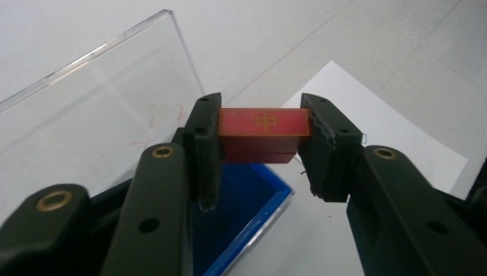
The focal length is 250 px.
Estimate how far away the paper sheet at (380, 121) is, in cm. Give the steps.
True size ~ 15.7 cm
Edge pixels: (306, 83), (464, 166)
Size in the image = sqrt((464 - 306)**2 + (166 - 83)**2) = 178 px
Distance = focal length * true size / size in the image = 250 * 15.7 / 178 = 22.1 cm
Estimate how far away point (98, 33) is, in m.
0.239
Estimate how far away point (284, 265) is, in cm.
17.2
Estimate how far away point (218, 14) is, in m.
0.265
